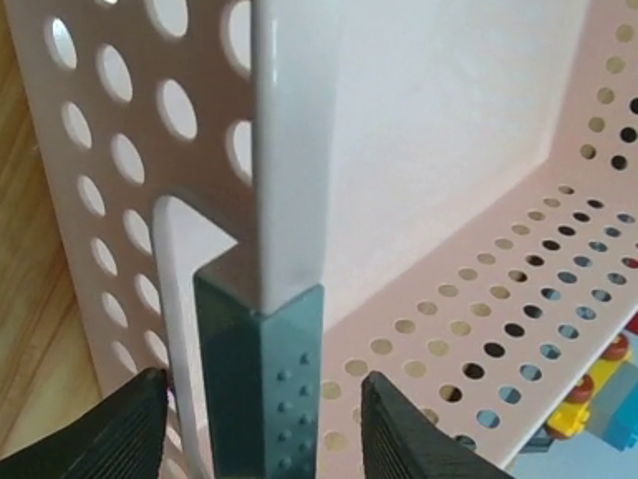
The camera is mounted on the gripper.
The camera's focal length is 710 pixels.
Question: how far away is point x=85, y=401 from the camera in this shot
(in centimetres)
Answer: 19.0

Question: Which lies at the greater depth: point x=10, y=387 or point x=75, y=67?
Answer: point x=10, y=387

Question: Need depth of point x=101, y=208 from the camera. (in centimetres)
Answer: 13.4

